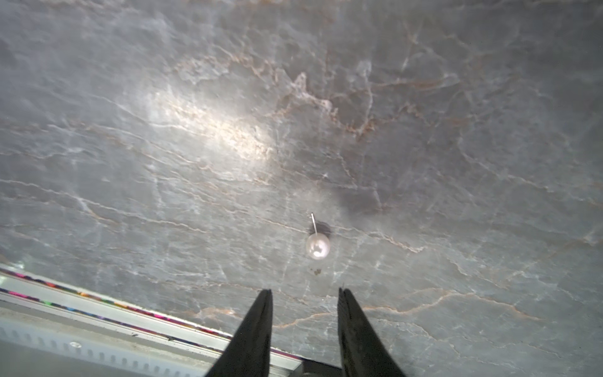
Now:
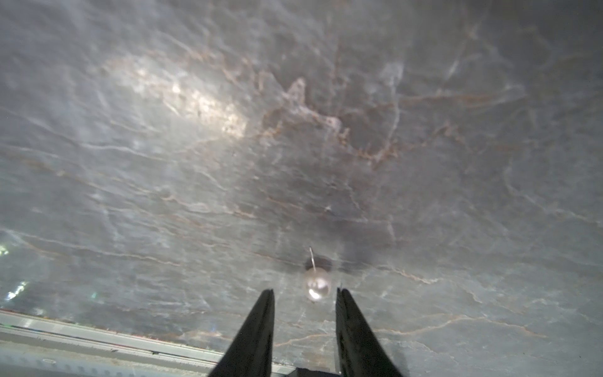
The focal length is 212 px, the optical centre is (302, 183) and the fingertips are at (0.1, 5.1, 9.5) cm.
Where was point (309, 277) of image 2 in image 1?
[312, 244]
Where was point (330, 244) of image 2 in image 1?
[328, 210]
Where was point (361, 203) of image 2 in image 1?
[350, 171]
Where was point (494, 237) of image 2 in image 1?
[463, 203]
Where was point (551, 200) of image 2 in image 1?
[501, 166]
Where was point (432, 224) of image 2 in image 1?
[410, 190]
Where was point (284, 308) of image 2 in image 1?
[290, 280]
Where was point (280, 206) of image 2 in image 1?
[289, 174]
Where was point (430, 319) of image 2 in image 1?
[423, 294]
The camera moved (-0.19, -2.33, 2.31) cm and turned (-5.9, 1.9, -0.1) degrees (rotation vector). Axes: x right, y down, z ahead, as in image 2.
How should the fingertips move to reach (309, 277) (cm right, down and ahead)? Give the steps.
Same point in image 1: (312, 244)
Lens distortion: small
Without the rotation = (312, 244) rotated by (5.9, -1.9, 0.1) degrees = (305, 221)
Shift in y = 221 − 277 = -56 px
Pixels from centre = 221 − 183 = 38 px
Depth = (focal length × move down − pixels from centre × move ahead) / shift = (212 × (-2.33) − 38 × 2.31) / (-56) = (-493.96 − 87.78) / (-56) = -581.74 / (-56) = 10.4 cm
Right of the camera ≈ 0.3 cm
Down from the camera ≈ 4.3 cm
From the fingertips = (right, down, depth) − fingertips = (0.3, 4.3, 10.4) − (0.1, 5.1, 9.5) = (0.2, -0.8, 0.9) cm
Between the fingers? maybe
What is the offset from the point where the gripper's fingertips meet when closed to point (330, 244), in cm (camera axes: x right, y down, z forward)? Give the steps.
Same point in image 1: (328, 210)
Lens distortion: small
Without the rotation = (328, 210) rotated by (5.9, -1.9, 0.1) degrees = (321, 188)
Shift in y = 188 − 244 = -56 px
Pixels from centre = 188 − 183 = 5 px
Depth = (focal length × move down − pixels from centre × move ahead) / shift = (212 × (-2.33) − 5 × 2.31) / (-56) = (-493.96 − 11.55) / (-56) = -505.51 / (-56) = 9.0 cm
Right of the camera ≈ 1.2 cm
Down from the camera ≈ 2.4 cm
From the fingertips = (right, down, depth) − fingertips = (1.2, 2.4, 9.0) − (0.1, 5.1, 9.5) = (1.1, -2.7, -0.5) cm
Between the fingers? no
